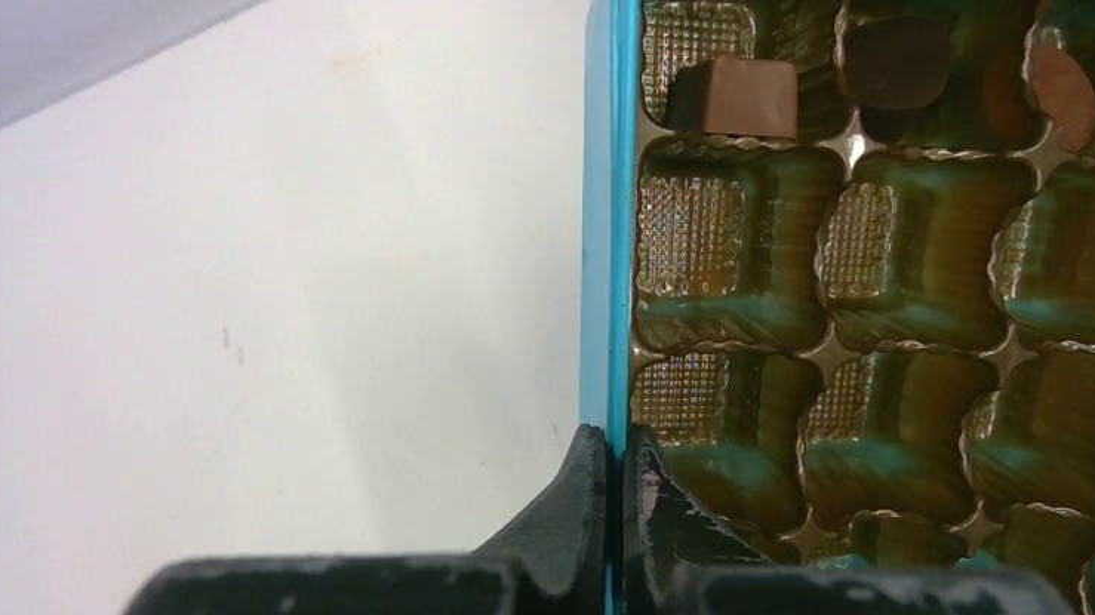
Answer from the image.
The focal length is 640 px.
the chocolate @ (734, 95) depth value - 158 mm
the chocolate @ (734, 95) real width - 18 mm
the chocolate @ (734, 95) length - 32 mm
